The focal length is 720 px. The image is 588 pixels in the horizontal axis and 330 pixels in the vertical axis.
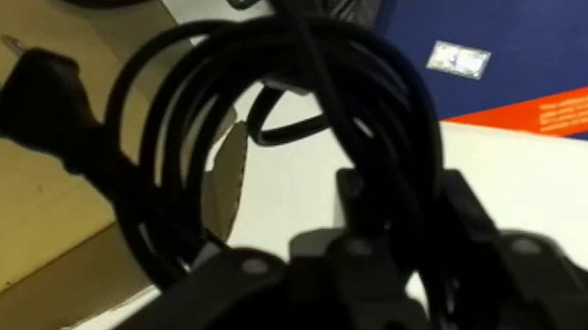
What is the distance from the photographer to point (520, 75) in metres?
0.323

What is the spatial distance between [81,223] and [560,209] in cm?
27.0

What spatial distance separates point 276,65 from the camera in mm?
164

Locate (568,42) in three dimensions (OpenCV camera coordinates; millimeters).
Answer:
(118, -53, 316)

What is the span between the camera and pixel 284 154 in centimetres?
38.6

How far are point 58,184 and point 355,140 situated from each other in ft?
0.655

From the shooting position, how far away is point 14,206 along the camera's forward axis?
0.317m

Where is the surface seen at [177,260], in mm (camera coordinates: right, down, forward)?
(-28, 23, 175)

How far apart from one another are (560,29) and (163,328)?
0.851ft

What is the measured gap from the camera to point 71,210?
32.4cm

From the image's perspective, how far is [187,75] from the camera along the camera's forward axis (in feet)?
0.553

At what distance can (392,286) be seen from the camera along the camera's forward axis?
118 millimetres

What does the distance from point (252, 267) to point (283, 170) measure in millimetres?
273

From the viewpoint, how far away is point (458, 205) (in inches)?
5.83

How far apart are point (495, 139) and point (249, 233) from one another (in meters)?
0.146

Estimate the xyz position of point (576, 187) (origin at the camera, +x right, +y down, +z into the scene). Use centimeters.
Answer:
(16.0, 1.2, 41.9)

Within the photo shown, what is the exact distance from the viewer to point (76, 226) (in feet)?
1.078

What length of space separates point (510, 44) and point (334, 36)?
178 mm
